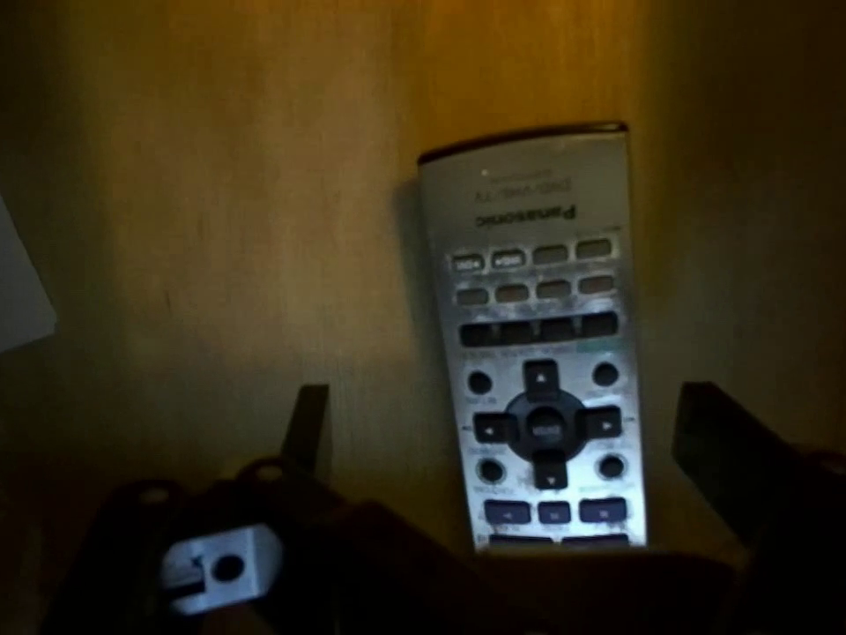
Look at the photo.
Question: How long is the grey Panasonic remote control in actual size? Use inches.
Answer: 4.5

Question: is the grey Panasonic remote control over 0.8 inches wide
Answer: yes

